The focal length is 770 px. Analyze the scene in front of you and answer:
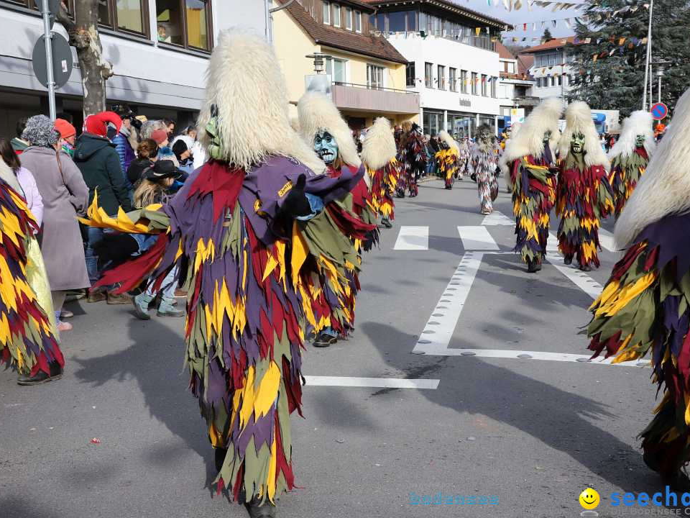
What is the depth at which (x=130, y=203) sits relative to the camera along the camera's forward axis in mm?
8431

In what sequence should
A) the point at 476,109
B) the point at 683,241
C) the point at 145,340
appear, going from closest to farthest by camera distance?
the point at 683,241 → the point at 145,340 → the point at 476,109

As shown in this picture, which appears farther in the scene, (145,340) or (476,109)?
(476,109)

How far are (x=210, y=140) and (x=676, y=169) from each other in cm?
203

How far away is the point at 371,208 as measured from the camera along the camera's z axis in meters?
6.95

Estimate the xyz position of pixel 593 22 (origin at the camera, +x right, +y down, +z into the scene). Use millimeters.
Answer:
(14673, -13950, 45479)

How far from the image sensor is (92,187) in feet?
27.0

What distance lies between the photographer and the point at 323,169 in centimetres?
370

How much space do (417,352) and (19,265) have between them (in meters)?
3.02

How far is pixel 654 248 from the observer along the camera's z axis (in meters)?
3.25

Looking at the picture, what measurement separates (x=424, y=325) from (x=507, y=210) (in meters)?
12.0

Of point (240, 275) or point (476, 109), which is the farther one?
point (476, 109)

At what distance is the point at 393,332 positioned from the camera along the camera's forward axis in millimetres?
6845

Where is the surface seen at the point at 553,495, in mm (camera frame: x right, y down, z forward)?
(976, 1107, 3613)

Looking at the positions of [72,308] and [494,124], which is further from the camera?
[494,124]

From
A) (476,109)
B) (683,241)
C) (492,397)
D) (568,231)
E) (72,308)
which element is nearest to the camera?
(683,241)

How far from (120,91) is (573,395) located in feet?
48.3

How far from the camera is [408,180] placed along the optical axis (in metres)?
23.3

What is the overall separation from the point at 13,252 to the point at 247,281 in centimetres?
258

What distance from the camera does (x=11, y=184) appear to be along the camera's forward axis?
5371 millimetres

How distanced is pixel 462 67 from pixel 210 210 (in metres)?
50.7

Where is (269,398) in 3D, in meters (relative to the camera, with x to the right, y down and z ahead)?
(-0.33, 0.61, 3.38)

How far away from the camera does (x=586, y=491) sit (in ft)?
11.8
